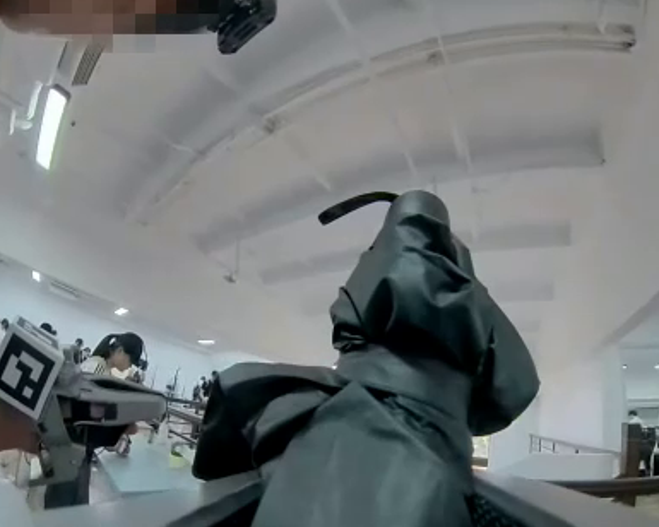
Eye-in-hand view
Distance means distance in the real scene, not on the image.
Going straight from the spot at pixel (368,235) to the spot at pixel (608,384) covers 12.3 ft.
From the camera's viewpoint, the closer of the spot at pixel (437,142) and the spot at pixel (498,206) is the spot at pixel (437,142).
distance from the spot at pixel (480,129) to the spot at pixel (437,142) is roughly 1.3 ft
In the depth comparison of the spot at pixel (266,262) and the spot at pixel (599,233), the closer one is the spot at pixel (599,233).
